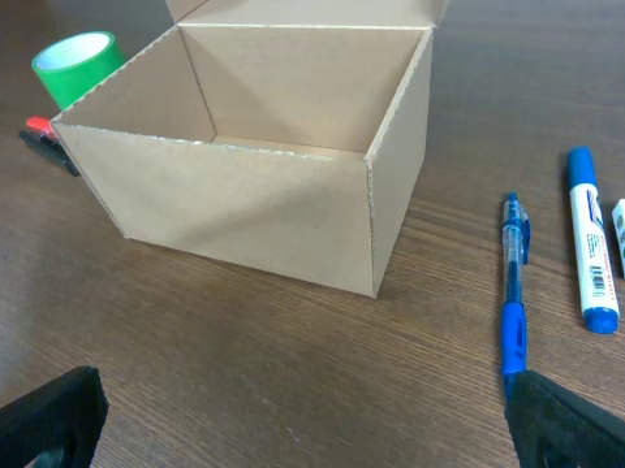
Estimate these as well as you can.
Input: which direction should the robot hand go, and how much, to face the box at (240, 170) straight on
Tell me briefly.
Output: Just 3.4 centimetres left and 1.1 centimetres up.
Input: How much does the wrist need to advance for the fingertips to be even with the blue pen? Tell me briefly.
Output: About 16.7 centimetres, forward only.
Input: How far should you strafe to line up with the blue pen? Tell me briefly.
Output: Roughly 12.9 centimetres right for the blue pen.
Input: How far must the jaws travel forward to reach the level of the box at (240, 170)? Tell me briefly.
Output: Approximately 13.3 centimetres.
